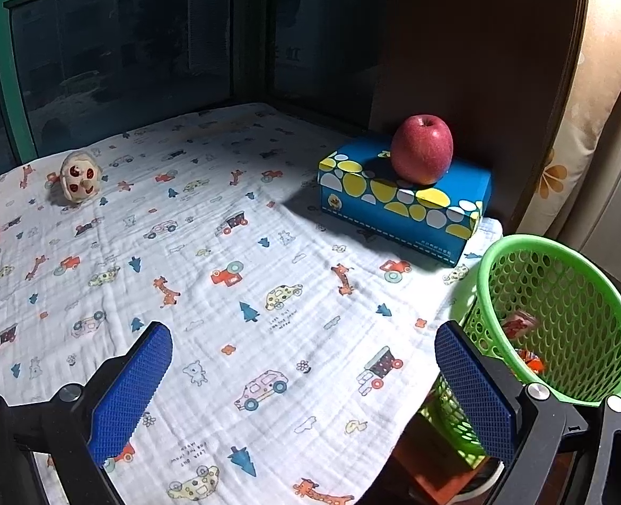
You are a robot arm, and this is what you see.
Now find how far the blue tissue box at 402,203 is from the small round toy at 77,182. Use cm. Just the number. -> 52
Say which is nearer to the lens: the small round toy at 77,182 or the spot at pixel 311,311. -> spot at pixel 311,311
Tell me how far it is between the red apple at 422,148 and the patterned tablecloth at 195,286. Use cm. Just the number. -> 31
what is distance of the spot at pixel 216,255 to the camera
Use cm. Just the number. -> 41
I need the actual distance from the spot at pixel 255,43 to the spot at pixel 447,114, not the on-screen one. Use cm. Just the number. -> 60
